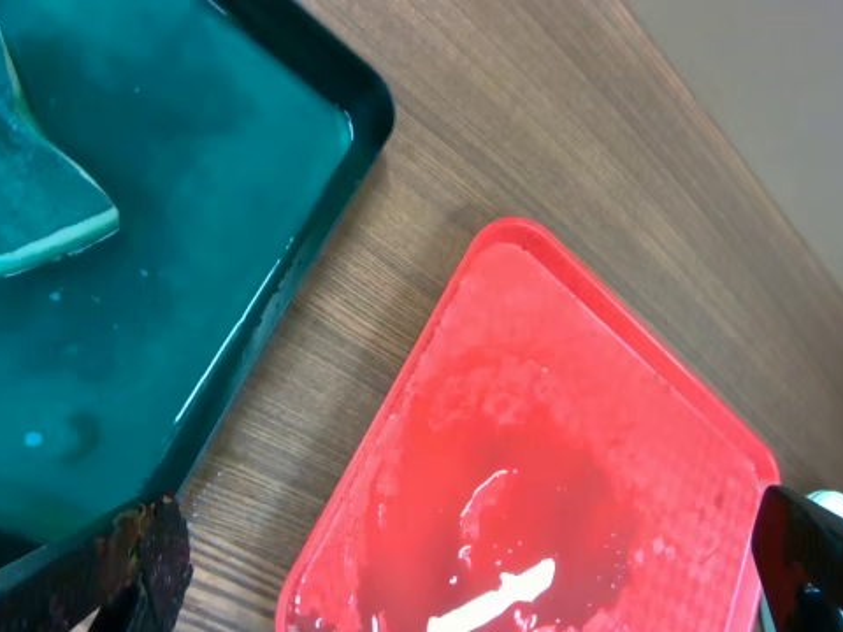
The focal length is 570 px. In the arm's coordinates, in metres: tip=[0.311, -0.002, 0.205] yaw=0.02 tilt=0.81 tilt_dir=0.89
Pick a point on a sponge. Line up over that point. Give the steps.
Sponge: pixel (32, 211)
Where the gripper would land: (215, 432)
Offset right in the image ≈ -0.077 m
Offset up in the image ≈ 0.089 m
Image right, in the arm's axes = (cos(yaw), sin(yaw)) = (cos(0.02), sin(0.02)) = (1.000, 0.020)
Image up, in the arm's axes = (-sin(yaw), cos(yaw)) = (-0.020, 1.000)
Move = offset right · image right + offset up · image up = -0.077 · (1.000, 0.020) + 0.089 · (-0.020, 1.000) = (-0.079, 0.087) m
Target = tip + move = (0.311, -0.002) + (-0.079, 0.087) = (0.232, 0.085) m
Length of the move = √((-0.079)² + 0.087²) = 0.118 m
Lined up already (within 0.02 m)? 0.118 ≥ 0.02, so no
